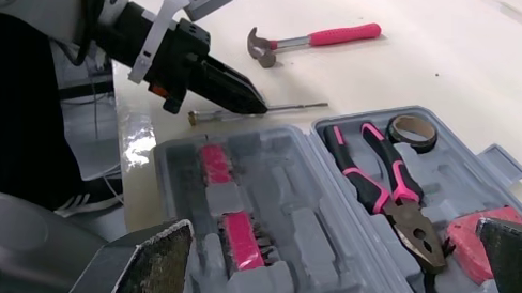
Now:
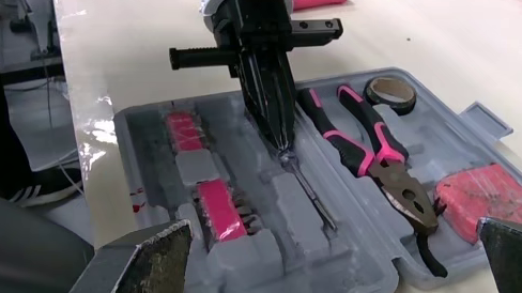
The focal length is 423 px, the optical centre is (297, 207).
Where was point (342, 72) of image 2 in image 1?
[367, 109]
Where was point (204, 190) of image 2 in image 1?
[229, 221]
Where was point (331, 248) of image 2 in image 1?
[340, 282]
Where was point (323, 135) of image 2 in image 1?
[342, 172]
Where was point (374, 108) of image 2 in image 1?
[395, 146]
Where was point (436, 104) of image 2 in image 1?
[456, 143]
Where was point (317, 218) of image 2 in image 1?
[329, 252]
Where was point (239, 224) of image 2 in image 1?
[257, 254]
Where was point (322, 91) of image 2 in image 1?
[346, 128]
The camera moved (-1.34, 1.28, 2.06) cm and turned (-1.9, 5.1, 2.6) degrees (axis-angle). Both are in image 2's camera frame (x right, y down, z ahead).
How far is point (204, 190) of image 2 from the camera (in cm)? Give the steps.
In image 1: (229, 221)
Lens distortion: small
Corrected for the turn = (229, 221) rotated by (1.9, -5.1, -2.6) degrees = (190, 211)
Disparity in y = 211 - 190 = 21 px
Pixels from centre = 211 - 207 = 4 px
Depth = (focal length × move down - pixels from centre × move ahead) / disparity = (423 × 1.28 - 4 × 2.06) / 21 = (541.44 - 8.24) / 21 = 533.2 / 21 = 25.4 cm
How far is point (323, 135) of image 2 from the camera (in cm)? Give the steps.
In image 1: (342, 172)
Lens distortion: small
Corrected for the turn = (342, 172) rotated by (1.9, -5.1, -2.6) degrees = (302, 157)
Disparity in y = 157 - 135 = 22 px
Pixels from centre = 157 - 207 = -50 px
Depth = (focal length × move down - pixels from centre × move ahead) / disparity = (423 × 1.28 - (-50) × 2.06) / 22 = (541.44 - (-103)) / 22 = 644.44 / 22 = 29.3 cm
